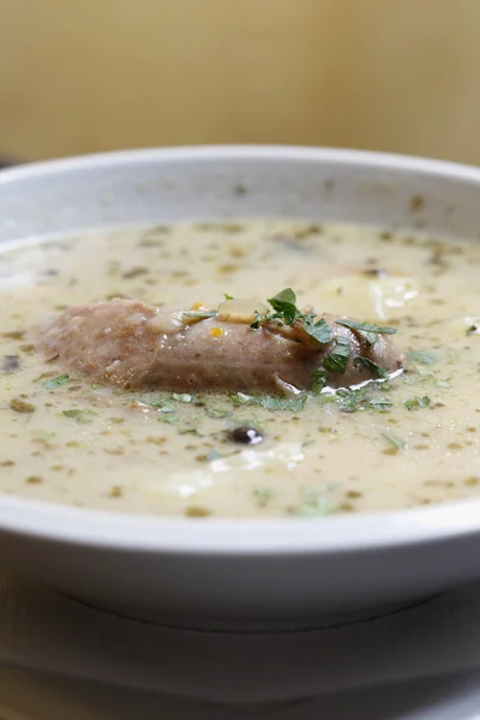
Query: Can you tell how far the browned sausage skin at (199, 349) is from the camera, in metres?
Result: 0.396 m
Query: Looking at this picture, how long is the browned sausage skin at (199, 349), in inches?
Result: 3.7 in
